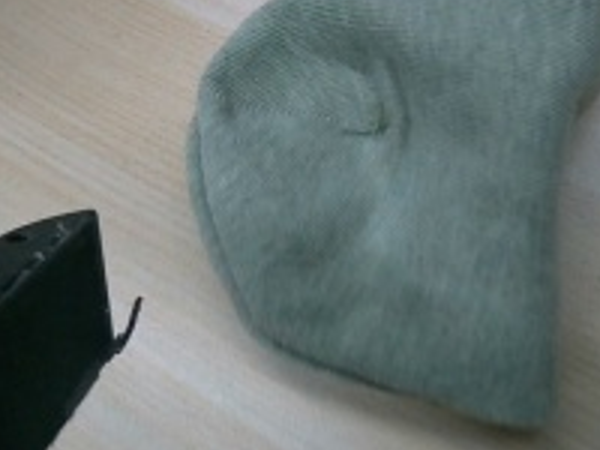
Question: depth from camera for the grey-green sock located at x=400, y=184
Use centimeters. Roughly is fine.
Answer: 12 cm.

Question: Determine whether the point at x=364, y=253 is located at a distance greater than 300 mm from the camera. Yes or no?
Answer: No.

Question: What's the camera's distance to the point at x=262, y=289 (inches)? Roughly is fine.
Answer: 5 in.

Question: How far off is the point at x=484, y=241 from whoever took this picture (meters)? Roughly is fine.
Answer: 0.12 m.

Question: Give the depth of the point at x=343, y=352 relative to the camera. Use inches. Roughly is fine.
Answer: 5 in.

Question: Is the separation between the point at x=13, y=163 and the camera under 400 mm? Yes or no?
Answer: Yes.

